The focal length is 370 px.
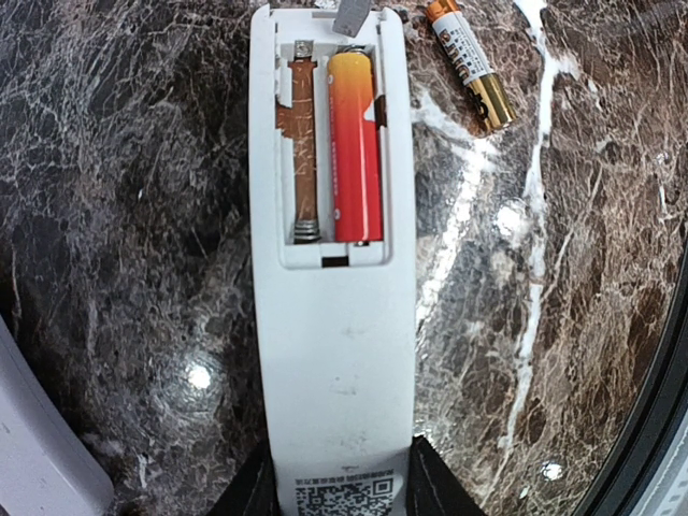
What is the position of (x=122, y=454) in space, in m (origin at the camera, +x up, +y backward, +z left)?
(-0.064, -0.095, 0.069)

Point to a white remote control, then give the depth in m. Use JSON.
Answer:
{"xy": [333, 323], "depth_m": 0.077}

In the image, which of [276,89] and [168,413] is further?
[168,413]

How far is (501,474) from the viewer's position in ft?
0.357

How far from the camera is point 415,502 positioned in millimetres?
78

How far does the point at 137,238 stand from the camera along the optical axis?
9.2 cm

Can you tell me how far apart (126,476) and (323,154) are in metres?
0.119

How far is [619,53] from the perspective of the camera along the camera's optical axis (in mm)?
103

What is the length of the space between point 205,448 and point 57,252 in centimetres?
7.5

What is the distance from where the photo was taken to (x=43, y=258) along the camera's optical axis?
3.49 inches

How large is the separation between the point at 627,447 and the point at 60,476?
222mm

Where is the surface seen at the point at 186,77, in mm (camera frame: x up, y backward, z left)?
(51, -90, 42)

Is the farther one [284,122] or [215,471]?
[215,471]

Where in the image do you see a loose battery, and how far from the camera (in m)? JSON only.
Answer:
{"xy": [470, 65], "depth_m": 0.089}

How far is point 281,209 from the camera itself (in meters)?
0.075

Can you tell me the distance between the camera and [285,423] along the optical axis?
3.07 inches

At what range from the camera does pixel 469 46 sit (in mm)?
87

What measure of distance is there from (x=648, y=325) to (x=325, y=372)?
0.136 m
